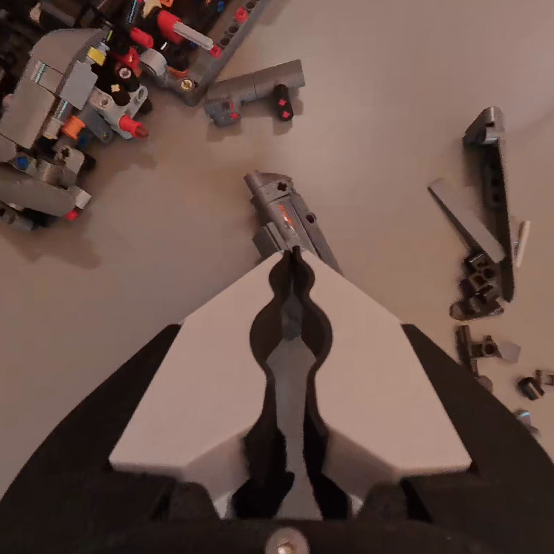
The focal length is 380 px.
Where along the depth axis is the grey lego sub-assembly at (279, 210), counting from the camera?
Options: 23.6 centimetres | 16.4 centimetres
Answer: 16.4 centimetres
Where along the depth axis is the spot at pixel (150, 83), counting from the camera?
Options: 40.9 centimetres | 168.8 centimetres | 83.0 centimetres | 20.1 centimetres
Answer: 20.1 centimetres
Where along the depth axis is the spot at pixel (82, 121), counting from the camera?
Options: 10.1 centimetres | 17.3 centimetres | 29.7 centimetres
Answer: 17.3 centimetres
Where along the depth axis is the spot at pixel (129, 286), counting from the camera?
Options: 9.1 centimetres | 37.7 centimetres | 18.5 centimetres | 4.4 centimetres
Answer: 18.5 centimetres
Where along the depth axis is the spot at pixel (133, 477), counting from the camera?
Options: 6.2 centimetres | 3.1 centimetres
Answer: 6.2 centimetres
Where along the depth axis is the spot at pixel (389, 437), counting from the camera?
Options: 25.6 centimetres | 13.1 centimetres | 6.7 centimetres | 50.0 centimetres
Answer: 6.7 centimetres
